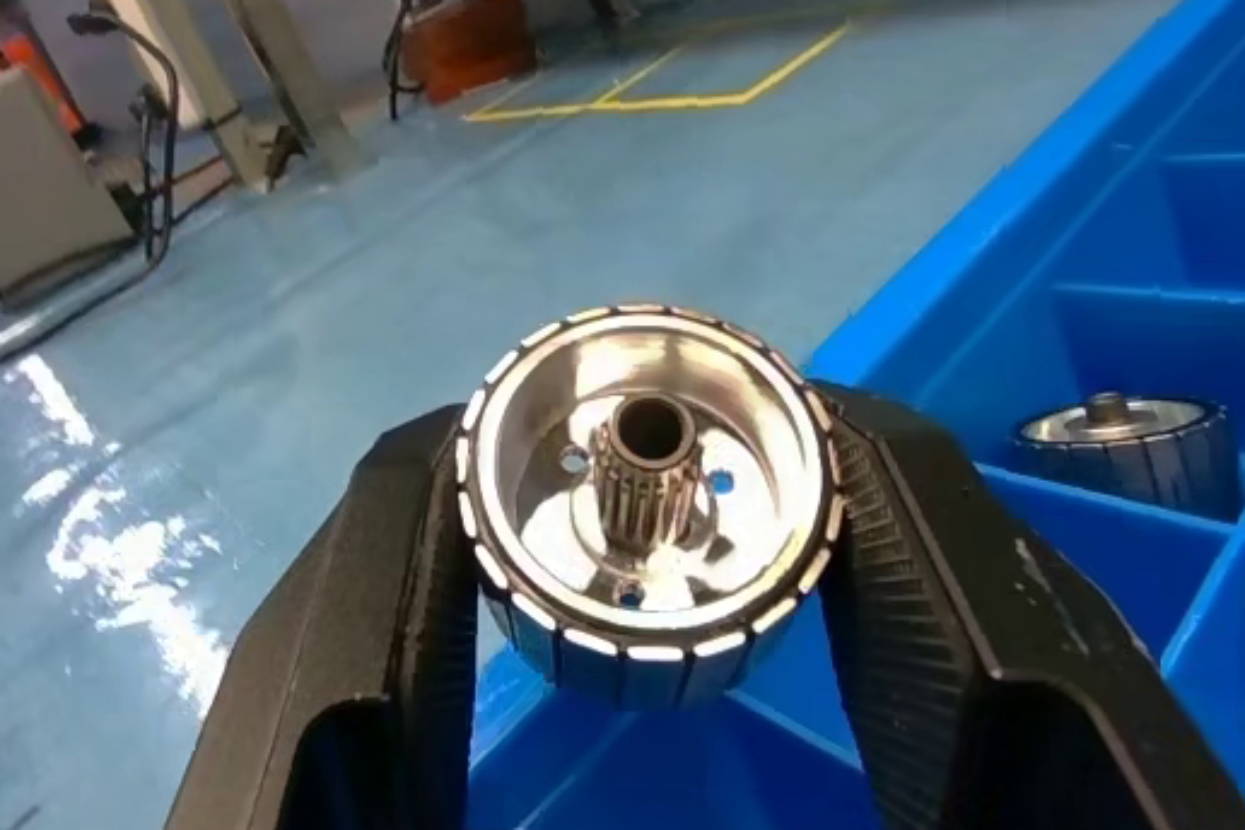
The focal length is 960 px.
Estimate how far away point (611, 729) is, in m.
0.12
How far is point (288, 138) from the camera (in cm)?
85.6
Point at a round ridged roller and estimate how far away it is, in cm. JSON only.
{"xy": [652, 510], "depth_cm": 8.1}
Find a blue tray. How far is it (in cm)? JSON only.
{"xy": [1077, 264], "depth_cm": 19.1}
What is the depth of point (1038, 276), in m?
0.18
